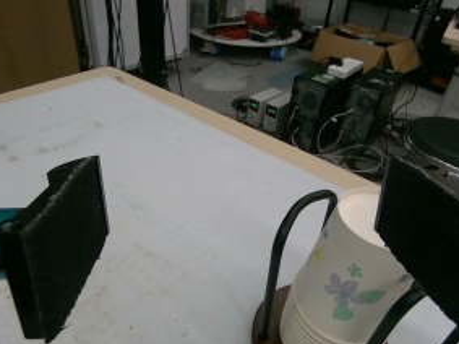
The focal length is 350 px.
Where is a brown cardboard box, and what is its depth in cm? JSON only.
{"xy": [349, 41], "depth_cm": 240.6}
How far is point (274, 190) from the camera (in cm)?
44.1
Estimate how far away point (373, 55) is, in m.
2.325
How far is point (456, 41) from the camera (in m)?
1.179
